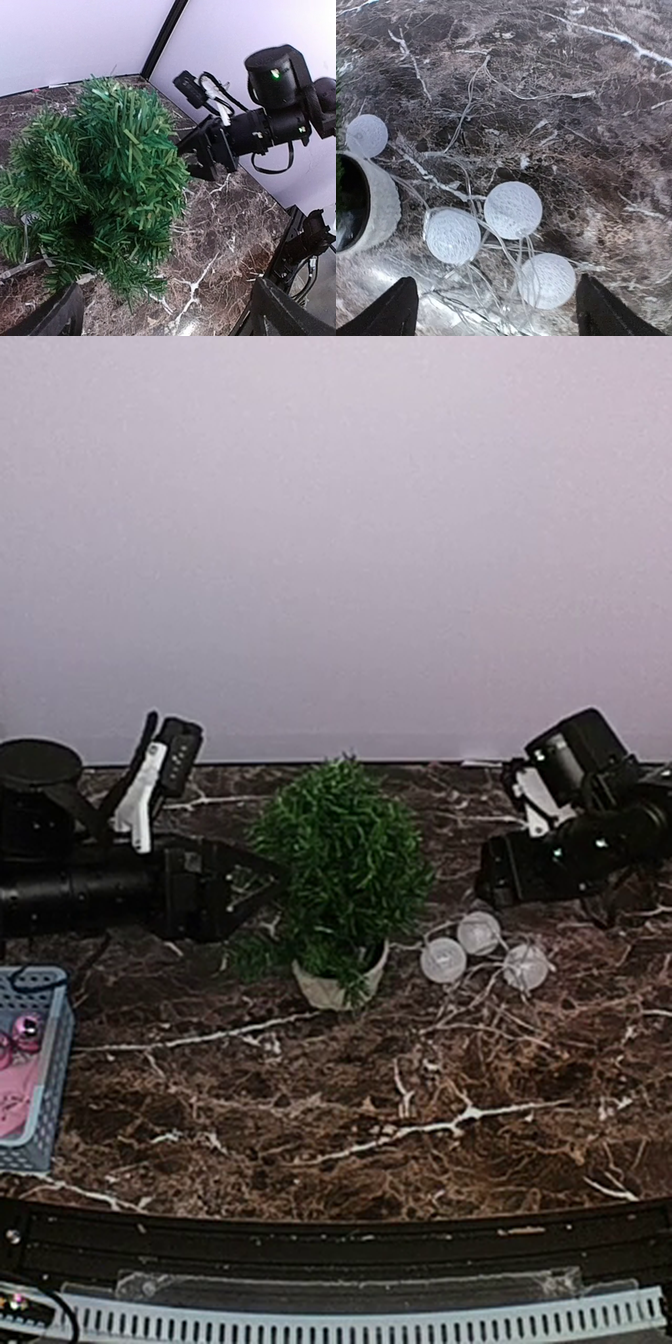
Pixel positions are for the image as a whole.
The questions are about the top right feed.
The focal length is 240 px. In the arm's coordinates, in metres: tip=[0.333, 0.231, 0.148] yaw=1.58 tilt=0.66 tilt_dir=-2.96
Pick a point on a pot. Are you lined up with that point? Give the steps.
Pot: at (376, 204)
Where the gripper would land, going straight down: (516, 251)
Offset right in the picture: about -0.120 m
Offset up in the picture: about 0.041 m
Picture right, in the arm's axes = (cos(yaw), sin(yaw)) = (cos(1.58), sin(1.58)) = (-0.009, 1.000)
Picture up, in the arm's axes = (-sin(yaw), cos(yaw)) = (-1.000, -0.009)
Move = offset right * picture right + offset up * picture up = -0.120 * (-0.009, 1.000) + 0.041 * (-1.000, -0.009) = (-0.040, -0.120) m
New position = tip + move = (0.333, 0.231) + (-0.040, -0.120) = (0.293, 0.111) m
Length of the move = sqrt((-0.040)^2 + (-0.120)^2) = 0.126 m
Lined up (within 0.02 m)? 0.126 >= 0.02, so no
